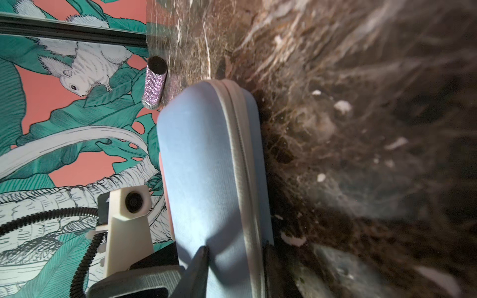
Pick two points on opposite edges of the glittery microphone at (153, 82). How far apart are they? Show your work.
True size ≈ 4.2 cm
Opposite edges: (145, 81), (164, 84)
Size in the image = √((164 - 145)² + (84 - 81)²) = 19 px
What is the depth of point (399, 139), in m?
0.050
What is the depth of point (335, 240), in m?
0.074
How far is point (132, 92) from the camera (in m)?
0.581
